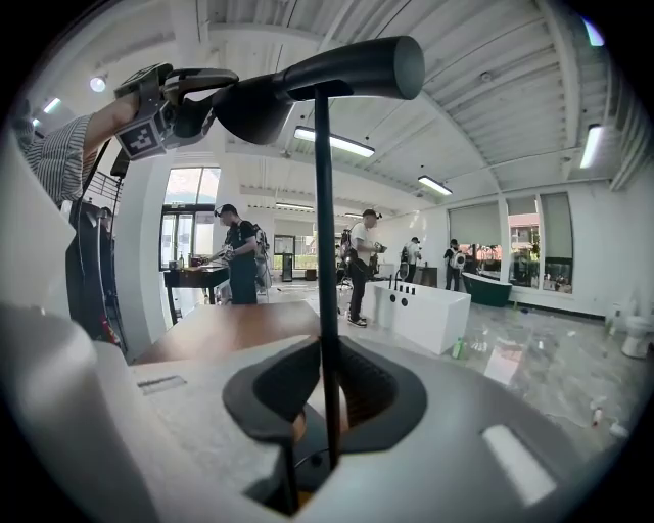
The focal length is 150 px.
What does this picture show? It shows a wide, white-walled room with people working at different spots, a white tub and a dark green tub on a grey floor, a brown tabletop, and a black gripper device on a raised arm in the upper left.
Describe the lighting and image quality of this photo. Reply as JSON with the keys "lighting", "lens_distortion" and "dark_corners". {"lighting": "bright, from ceiling lights and windows", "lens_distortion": "strong fisheye", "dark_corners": true}
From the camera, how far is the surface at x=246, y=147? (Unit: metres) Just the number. 2.09
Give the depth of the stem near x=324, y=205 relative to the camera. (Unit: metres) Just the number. 0.10
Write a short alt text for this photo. A fisheye view of a bright white room where several people stand working around a white bathtub and other furnishings.
